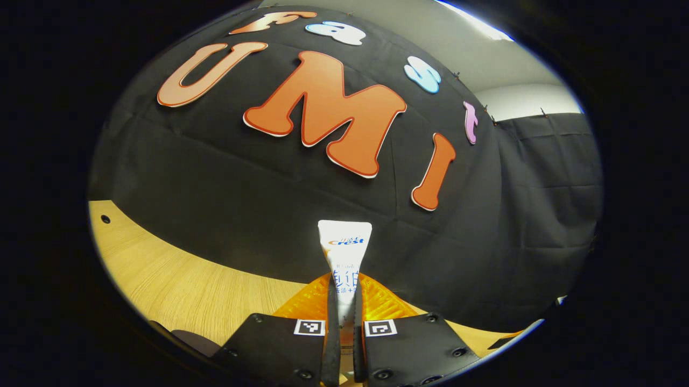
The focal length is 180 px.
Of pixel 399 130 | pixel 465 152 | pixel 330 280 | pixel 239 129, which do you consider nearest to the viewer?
pixel 330 280

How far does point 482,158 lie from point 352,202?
0.799 m

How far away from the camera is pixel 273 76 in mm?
282

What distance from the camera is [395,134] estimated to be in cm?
46.0

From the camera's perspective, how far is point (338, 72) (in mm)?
345

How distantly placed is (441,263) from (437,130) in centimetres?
63.9

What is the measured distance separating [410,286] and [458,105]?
96.9cm

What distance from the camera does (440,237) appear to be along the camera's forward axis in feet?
2.044

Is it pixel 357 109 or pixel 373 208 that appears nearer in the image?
pixel 357 109

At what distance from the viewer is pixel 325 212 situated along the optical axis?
15.99 inches

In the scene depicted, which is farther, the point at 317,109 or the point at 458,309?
the point at 458,309

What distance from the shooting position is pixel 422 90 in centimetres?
47.9

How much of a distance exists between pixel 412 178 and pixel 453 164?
281mm

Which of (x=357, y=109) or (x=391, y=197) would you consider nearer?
(x=357, y=109)

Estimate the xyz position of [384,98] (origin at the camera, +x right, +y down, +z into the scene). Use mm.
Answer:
(117, -337, 419)

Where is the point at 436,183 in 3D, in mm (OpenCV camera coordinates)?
(343, -62, 576)

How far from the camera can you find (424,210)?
1.872 feet

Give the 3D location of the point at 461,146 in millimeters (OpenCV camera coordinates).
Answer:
(540, -272, 630)

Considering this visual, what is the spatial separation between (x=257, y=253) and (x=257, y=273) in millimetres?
70

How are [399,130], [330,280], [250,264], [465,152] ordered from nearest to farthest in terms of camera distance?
1. [330,280]
2. [250,264]
3. [399,130]
4. [465,152]

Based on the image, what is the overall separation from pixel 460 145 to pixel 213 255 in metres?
0.997

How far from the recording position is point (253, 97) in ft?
0.913

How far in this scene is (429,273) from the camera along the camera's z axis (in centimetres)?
64.4
